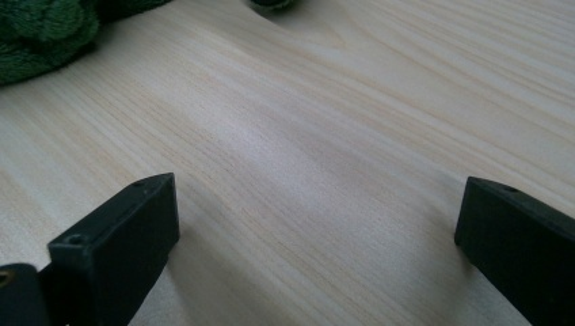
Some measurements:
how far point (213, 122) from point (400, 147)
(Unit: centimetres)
7.6 centimetres
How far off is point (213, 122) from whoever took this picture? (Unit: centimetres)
12.1 centimetres
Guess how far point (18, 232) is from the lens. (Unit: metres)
0.101 metres
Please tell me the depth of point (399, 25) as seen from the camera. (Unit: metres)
0.148 metres
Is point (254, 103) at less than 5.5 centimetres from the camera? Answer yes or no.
no
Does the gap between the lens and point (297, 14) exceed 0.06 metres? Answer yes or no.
yes
